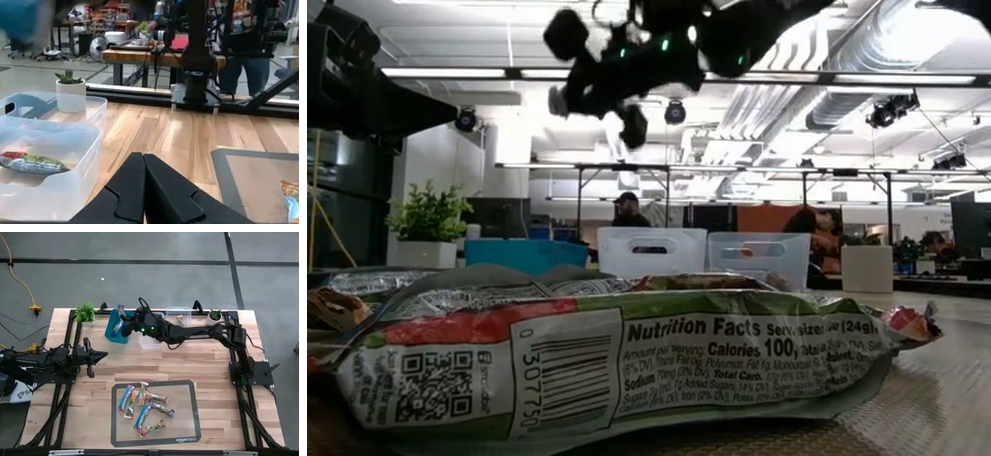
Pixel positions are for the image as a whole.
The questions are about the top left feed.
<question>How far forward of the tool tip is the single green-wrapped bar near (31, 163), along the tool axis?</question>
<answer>283 millimeters</answer>
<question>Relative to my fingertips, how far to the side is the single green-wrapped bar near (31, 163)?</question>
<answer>left: 152 millimeters</answer>
